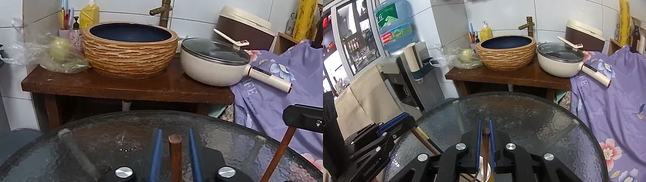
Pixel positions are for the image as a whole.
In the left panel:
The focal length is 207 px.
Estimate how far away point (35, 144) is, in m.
0.377
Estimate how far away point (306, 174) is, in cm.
41.0
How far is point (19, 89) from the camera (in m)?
0.663
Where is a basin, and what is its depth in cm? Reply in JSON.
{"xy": [129, 48], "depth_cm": 65.0}
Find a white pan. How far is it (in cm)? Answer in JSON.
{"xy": [214, 61], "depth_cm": 71.0}
